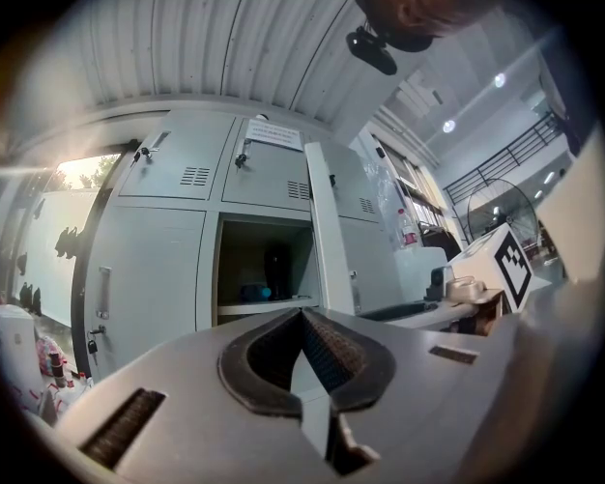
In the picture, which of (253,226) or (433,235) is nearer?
(253,226)

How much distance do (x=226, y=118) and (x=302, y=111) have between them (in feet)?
4.23

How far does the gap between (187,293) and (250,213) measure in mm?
221

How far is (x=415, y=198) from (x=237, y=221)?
3.75 m

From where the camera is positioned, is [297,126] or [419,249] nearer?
[419,249]

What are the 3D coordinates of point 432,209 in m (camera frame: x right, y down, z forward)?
(3.593, -0.899, 3.214)

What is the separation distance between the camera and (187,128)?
33.8 centimetres

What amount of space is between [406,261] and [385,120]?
4.41 meters

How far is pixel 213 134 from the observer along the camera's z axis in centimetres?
36.9

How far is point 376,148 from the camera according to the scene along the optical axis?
2.03 m

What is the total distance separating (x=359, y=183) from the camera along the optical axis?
22.42 inches

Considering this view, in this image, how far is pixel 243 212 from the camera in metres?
0.33

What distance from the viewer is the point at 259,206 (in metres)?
0.35

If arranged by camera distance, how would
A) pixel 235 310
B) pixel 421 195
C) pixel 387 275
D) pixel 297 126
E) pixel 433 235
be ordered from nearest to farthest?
pixel 235 310 → pixel 387 275 → pixel 297 126 → pixel 433 235 → pixel 421 195

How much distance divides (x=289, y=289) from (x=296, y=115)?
1.63m

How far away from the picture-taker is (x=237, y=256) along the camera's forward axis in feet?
1.80

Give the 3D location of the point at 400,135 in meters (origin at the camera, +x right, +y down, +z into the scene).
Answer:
(2.868, -3.093, 3.220)

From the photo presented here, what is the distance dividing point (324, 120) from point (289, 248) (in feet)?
5.41

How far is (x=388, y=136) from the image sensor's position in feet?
10.69

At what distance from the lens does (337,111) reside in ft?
4.11

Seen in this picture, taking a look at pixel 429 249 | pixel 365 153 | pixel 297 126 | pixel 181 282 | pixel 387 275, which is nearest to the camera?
pixel 181 282

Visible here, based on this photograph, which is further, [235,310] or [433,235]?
[433,235]

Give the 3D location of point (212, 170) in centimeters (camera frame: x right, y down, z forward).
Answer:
(-24.1, -19.1, 33.0)
